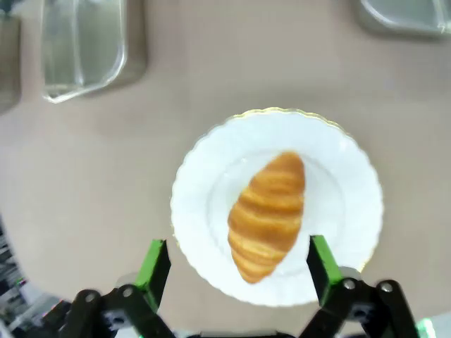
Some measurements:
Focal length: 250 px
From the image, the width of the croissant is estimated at 7 cm.
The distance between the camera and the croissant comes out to 22 cm.
